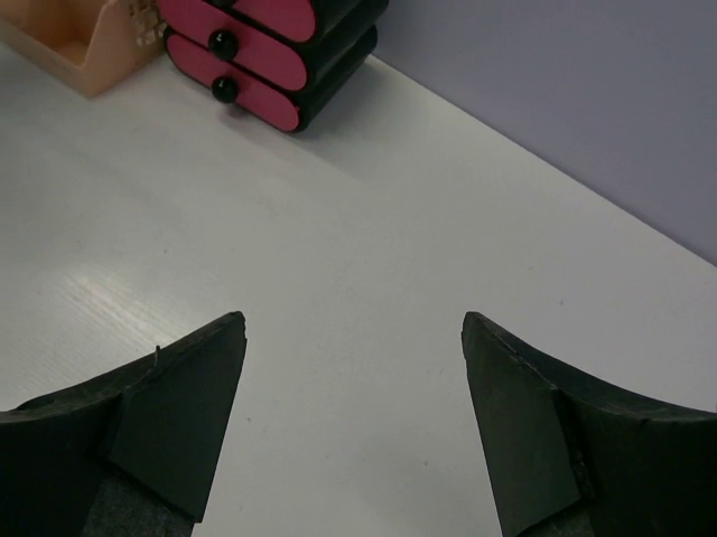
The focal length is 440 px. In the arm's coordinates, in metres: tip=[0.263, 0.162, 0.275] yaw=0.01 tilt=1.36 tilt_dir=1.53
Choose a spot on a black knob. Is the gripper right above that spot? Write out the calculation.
Black knob: pixel (222, 41)
Spot straight below the gripper: (293, 427)
Gap right in the picture: about -0.109 m
Gap up in the picture: about 0.347 m
Picture right, in the arm's axes = (cos(yaw), sin(yaw)) = (cos(0.01), sin(0.01)) = (1.000, 0.010)
Picture up, in the arm's axes = (-sin(yaw), cos(yaw)) = (-0.010, 1.000)
Move = gap right * picture right + gap up * picture up = -0.109 * (1.000, 0.010) + 0.347 * (-0.010, 1.000) = (-0.112, 0.346) m
Target = tip + move = (0.263, 0.162) + (-0.112, 0.346) = (0.151, 0.508) m
Length of the move = sqrt((-0.112)^2 + 0.346^2) = 0.364 m
Lined up (within 0.02 m)? 0.364 >= 0.02, so no
